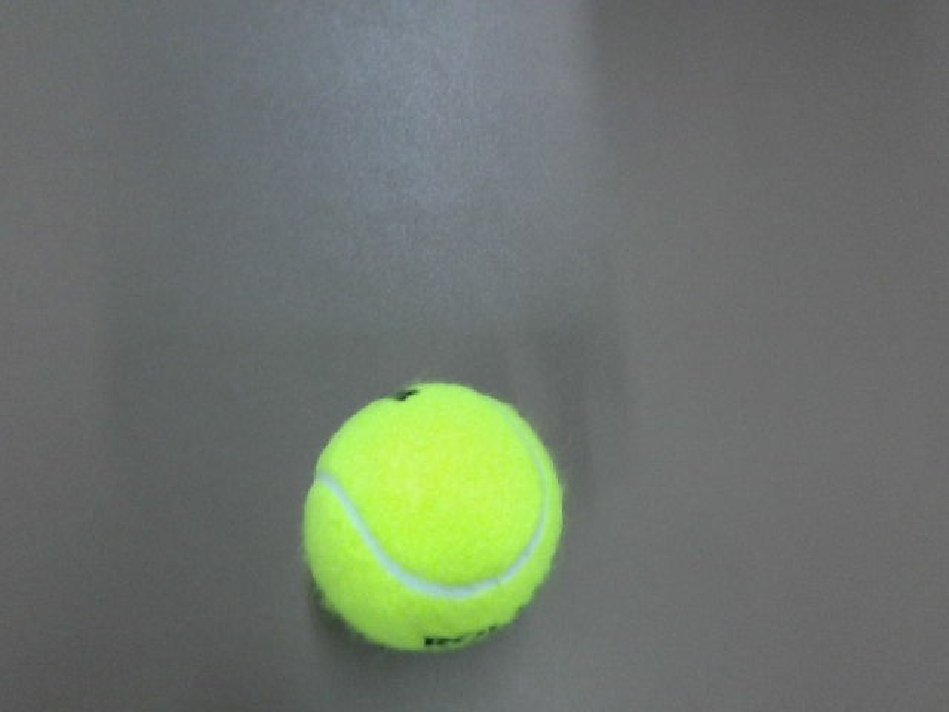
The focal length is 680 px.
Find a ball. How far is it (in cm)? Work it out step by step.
Position in the image: (433, 513)
Edge pixels: (432, 383), (432, 648)
Size in the image = 648 - 383 = 265 px
Physical size ≈ 6.4 cm
Depth = focal length · physical size / size in the image = 680 · 6.4 / 265 = 16.4 cm
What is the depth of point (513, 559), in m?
0.155
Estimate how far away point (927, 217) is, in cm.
25.7
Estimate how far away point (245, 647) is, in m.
0.201
